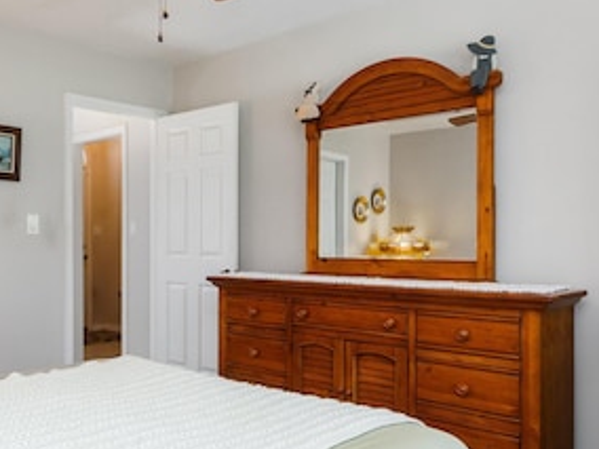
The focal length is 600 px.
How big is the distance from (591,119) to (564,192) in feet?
1.08

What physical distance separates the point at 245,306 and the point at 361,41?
5.37ft

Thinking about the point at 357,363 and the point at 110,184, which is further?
the point at 110,184

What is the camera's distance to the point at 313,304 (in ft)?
9.92

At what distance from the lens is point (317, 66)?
148 inches

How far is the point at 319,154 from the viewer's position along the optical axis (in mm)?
3649

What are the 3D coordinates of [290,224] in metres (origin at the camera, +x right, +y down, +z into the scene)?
(-0.09, 0.00, 3.83)

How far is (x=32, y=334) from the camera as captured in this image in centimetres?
347

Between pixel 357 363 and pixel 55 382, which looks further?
pixel 357 363

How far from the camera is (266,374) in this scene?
3.18 meters

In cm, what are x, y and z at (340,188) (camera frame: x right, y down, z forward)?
(21, -20, 358)

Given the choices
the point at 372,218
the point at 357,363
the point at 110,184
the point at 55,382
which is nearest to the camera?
the point at 55,382

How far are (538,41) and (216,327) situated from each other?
236 cm

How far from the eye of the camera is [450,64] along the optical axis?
10.8 feet

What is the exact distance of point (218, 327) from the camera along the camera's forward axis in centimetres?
362

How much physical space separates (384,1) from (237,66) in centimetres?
111

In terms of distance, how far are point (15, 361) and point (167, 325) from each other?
1084 mm

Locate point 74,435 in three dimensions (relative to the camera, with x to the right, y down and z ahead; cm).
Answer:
(-51, 48, 128)

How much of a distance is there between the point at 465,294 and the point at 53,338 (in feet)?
8.06

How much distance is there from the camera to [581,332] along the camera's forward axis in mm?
2928

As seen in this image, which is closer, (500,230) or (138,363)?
(138,363)

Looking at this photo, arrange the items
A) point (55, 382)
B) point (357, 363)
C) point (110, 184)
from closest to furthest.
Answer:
point (55, 382), point (357, 363), point (110, 184)

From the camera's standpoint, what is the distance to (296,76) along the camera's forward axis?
12.6ft
